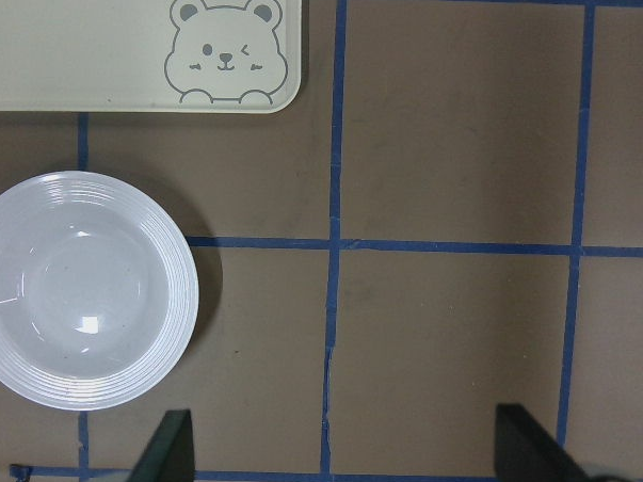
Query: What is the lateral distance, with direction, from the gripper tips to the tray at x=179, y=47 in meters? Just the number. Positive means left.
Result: 0.131
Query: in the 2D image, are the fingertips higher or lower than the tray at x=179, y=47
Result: lower
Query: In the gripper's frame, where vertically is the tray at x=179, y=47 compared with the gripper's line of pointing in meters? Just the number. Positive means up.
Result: 0.204
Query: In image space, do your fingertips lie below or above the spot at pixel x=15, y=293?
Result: below
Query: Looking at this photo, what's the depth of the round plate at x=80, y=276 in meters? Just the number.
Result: 0.485
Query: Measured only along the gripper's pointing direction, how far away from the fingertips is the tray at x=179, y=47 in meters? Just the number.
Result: 0.334
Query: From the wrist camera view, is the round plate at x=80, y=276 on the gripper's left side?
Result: yes
